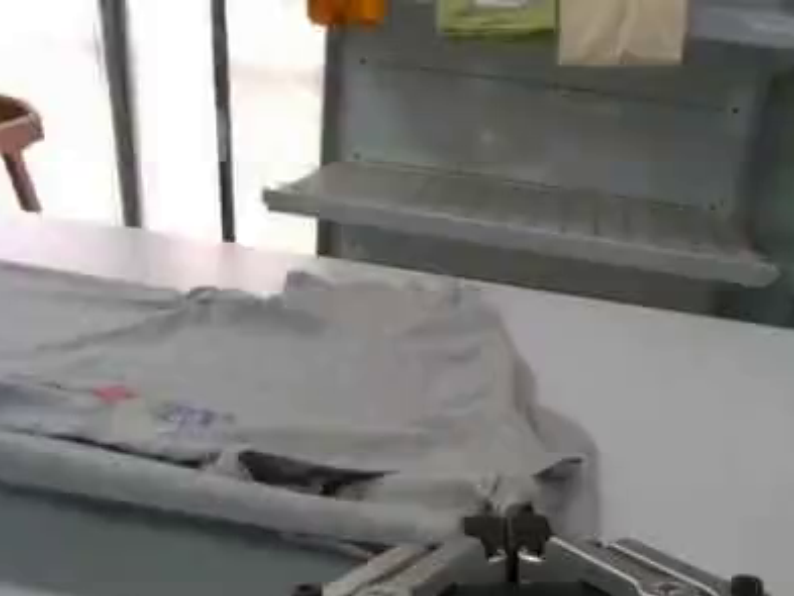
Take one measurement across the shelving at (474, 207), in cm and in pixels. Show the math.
Actual size ≈ 85.2 cm
Opposite edges: (302, 181), (757, 252)
Size in pixels = √((757 - 302)² + (252 - 181)²) = 461 px
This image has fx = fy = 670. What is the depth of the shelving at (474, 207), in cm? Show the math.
Distance from the camera = focal length × actual size / size in pixels = 670 × 85.2 / 461 = 123.8 cm
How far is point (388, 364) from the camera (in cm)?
44.4
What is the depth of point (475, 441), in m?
0.353
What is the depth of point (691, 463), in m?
0.393
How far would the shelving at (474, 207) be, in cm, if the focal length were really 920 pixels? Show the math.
Distance from the camera = focal length × actual size / size in pixels = 920 × 85.2 / 461 = 170.0 cm
